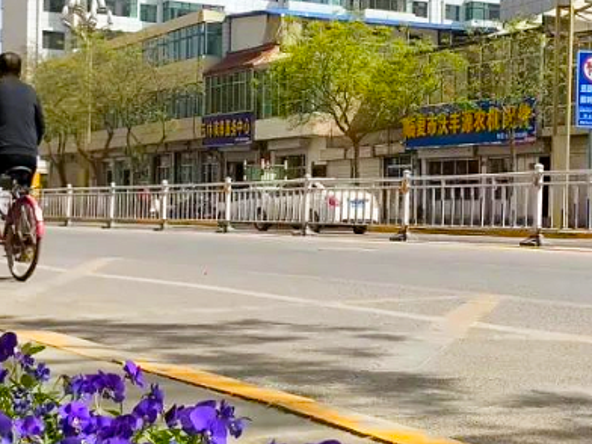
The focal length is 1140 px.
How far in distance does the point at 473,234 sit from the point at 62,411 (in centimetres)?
1918

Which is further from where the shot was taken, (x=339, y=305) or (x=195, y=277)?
(x=195, y=277)

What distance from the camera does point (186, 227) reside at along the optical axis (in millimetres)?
31533

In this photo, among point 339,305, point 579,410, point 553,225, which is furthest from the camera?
point 553,225

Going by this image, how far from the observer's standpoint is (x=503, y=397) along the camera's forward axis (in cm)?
456

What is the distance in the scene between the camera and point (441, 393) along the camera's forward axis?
15.3 feet

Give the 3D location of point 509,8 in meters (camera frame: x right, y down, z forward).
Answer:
(11.64, -11.65, 61.40)

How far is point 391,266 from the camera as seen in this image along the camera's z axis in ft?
39.4

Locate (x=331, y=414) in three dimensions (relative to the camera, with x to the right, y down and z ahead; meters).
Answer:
(0.12, 0.66, 3.93)

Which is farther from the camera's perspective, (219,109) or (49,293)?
(219,109)

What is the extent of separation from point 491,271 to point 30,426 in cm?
893

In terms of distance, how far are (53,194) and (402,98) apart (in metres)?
13.1

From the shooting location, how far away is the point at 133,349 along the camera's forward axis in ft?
19.4

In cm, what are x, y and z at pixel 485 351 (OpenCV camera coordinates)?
(98, 67, 587)

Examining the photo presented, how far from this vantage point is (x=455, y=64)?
42119mm

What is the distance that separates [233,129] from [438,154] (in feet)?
50.4

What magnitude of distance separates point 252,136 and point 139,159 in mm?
12762

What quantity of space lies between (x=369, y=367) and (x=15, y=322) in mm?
2618

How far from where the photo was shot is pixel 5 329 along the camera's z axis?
6351 mm

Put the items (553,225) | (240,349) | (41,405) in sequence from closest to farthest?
(41,405) < (240,349) < (553,225)

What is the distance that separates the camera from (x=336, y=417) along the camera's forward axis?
3.87m

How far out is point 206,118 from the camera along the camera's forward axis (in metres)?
58.8

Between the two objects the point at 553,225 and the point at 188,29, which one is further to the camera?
the point at 188,29
